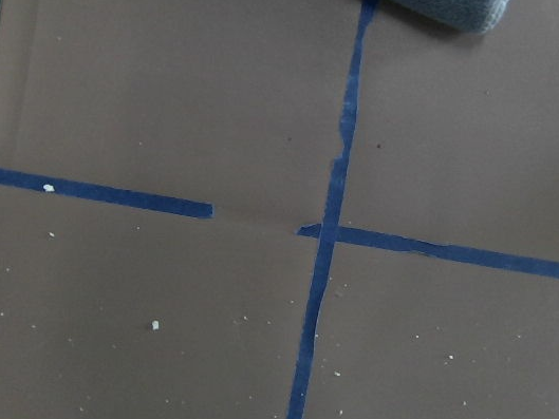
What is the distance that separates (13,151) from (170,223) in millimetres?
106

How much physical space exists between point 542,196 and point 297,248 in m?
0.15

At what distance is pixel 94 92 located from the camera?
304 millimetres

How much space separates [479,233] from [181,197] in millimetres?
184

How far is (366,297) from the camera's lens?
0.30 m

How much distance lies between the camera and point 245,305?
0.986ft

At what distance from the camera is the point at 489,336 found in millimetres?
295

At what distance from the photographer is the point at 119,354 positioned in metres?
0.30

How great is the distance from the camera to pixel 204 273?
30.2cm

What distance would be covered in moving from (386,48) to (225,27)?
0.10 m

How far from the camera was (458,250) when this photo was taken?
296 millimetres

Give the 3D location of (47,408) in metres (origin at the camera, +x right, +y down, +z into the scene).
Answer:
(-0.142, 0.123, 0.305)

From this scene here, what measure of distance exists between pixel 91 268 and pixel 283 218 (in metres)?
0.12

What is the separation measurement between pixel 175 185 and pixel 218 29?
0.10 m

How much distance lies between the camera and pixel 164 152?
303mm

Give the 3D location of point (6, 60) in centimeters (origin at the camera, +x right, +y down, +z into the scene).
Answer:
(-16.6, -9.1, 30.6)

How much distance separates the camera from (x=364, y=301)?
29.8 cm

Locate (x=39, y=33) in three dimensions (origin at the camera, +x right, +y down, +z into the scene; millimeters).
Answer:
(-146, -108, 306)
